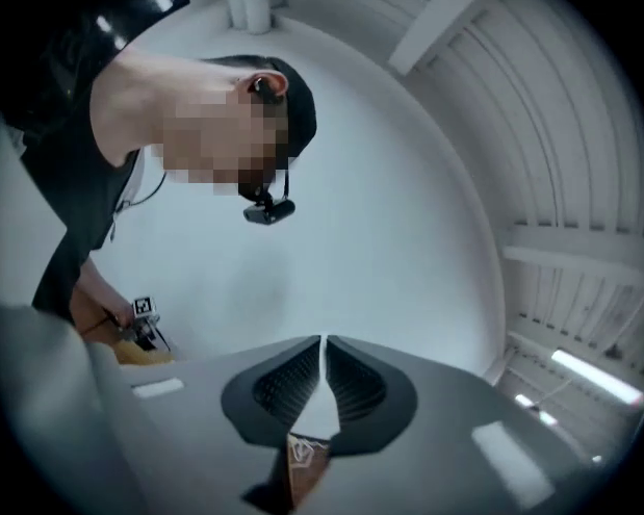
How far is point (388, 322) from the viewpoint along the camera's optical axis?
38.63 inches

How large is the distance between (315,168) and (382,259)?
2.005 ft

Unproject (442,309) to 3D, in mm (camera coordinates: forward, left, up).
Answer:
(1080, -999, -426)

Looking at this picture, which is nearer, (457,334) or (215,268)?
(215,268)

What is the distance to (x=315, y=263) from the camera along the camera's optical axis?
80.8 centimetres

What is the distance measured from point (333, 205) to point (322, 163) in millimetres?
219

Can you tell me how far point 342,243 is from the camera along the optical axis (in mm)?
814

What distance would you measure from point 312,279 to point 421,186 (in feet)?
2.843

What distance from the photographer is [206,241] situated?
681 mm

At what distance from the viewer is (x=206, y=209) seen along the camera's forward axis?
655mm

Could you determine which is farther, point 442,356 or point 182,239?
point 442,356

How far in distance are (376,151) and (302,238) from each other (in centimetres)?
63.0

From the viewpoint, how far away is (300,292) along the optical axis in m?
0.820

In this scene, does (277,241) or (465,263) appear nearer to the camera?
(277,241)

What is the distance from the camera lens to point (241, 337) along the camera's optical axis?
803 millimetres

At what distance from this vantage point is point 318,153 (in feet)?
2.322

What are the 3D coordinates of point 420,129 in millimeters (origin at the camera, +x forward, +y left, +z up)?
(763, -642, 837)

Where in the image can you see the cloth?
[307,472]
